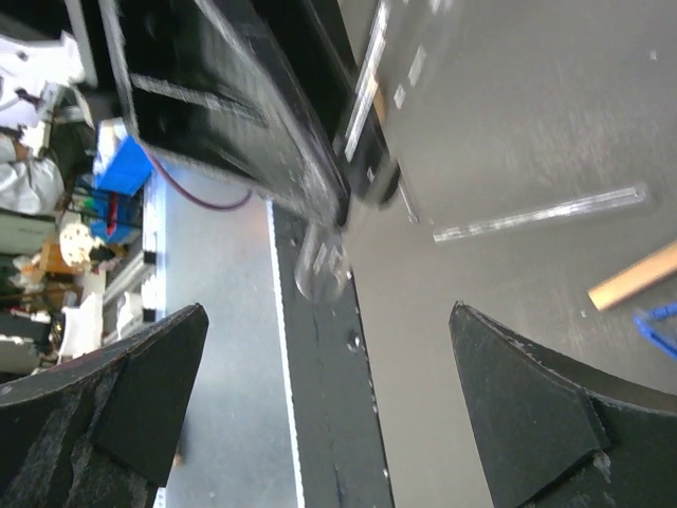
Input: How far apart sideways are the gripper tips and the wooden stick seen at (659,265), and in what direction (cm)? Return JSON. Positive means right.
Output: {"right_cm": 18.5}
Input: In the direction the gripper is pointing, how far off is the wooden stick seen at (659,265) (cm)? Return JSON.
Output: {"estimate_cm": 6.4}
